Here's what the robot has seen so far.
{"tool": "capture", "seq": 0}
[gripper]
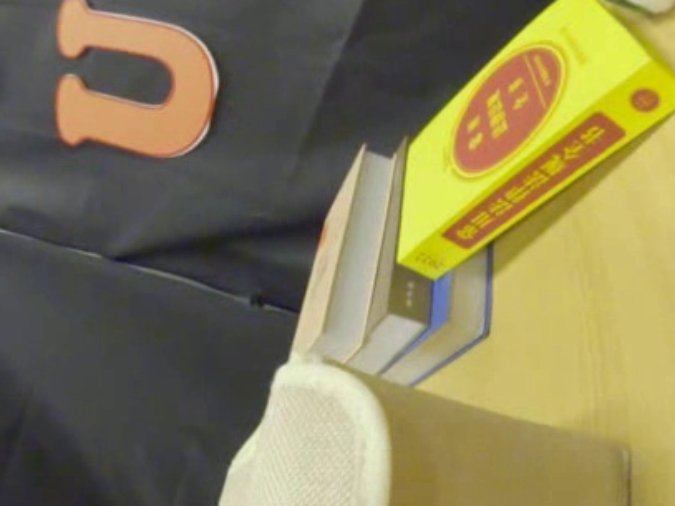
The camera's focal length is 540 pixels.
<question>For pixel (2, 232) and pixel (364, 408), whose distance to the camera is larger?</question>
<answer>Pixel (2, 232)</answer>
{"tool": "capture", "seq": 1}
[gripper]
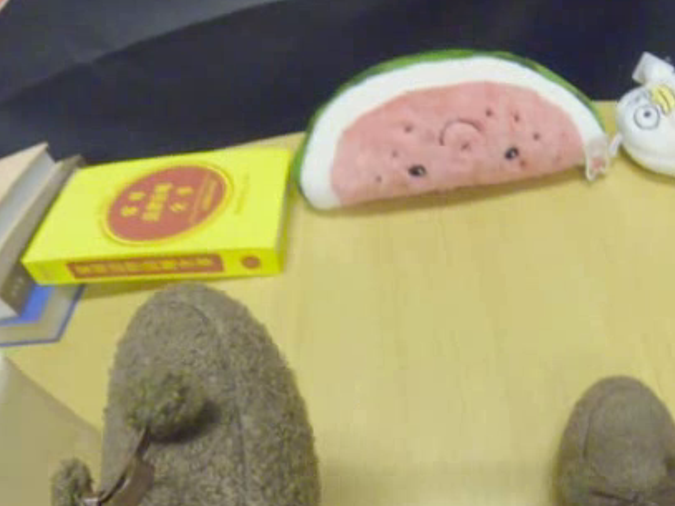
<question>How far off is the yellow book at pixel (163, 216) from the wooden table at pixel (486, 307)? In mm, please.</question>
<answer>316 millimeters</answer>
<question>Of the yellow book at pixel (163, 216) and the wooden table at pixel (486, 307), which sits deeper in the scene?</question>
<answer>The yellow book</answer>
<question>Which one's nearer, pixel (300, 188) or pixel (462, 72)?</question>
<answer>Pixel (462, 72)</answer>
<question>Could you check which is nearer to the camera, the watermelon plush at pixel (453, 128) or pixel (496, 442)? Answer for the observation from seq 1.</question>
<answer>Pixel (496, 442)</answer>
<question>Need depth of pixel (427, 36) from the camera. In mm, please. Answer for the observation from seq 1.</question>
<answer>699 millimeters</answer>
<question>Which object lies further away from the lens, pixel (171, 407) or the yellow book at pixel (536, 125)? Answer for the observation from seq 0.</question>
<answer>Pixel (171, 407)</answer>
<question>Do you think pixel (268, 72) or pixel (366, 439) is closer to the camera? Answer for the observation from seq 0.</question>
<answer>Pixel (366, 439)</answer>
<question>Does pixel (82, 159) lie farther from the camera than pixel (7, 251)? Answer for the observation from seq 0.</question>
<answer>No</answer>
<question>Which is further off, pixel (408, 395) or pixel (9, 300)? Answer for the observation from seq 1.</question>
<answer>Pixel (9, 300)</answer>
